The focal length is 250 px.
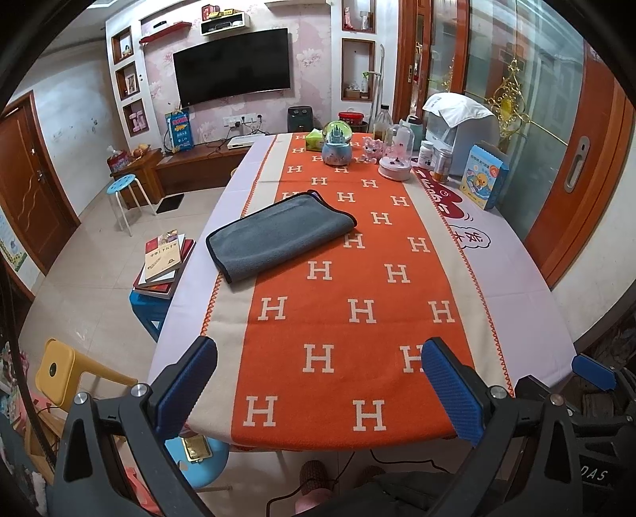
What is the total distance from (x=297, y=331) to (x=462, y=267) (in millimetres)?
374

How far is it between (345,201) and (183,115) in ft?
7.64

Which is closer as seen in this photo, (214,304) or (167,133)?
(214,304)

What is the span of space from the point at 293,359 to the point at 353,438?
0.15 m

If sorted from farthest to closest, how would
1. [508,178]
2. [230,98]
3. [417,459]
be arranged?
[230,98], [417,459], [508,178]

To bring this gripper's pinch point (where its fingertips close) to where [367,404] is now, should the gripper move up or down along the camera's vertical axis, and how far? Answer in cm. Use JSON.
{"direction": "down", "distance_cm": 15.5}

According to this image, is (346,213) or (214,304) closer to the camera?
(214,304)

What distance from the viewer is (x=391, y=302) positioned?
0.41 meters

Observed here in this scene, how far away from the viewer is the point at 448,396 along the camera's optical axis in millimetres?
79

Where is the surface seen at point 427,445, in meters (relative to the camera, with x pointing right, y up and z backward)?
(0.502, -0.794, -0.806)

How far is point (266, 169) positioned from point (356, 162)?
1.026 feet

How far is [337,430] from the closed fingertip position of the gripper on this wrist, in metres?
0.24

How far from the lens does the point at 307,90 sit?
1844mm

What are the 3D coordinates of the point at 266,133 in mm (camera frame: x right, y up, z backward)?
(-487, 1329, -2114)

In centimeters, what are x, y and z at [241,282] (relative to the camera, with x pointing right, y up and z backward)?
(-14.1, -2.6, -44.9)

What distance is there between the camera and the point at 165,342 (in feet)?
1.19

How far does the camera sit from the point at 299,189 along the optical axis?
0.67 meters

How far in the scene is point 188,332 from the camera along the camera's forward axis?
1.237ft

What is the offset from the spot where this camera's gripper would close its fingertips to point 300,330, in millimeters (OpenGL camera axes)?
(-25, -63, -253)

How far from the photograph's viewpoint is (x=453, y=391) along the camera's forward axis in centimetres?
7.6

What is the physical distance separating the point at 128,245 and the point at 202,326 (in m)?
1.97

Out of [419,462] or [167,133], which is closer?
[419,462]

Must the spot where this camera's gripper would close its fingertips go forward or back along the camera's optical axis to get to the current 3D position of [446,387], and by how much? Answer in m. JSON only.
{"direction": "back", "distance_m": 0.049}

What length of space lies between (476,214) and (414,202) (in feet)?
0.68

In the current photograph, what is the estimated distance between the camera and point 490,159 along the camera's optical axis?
53.4cm

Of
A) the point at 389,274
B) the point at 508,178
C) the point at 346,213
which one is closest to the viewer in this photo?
the point at 389,274

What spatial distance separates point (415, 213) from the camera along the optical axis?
59.5 centimetres
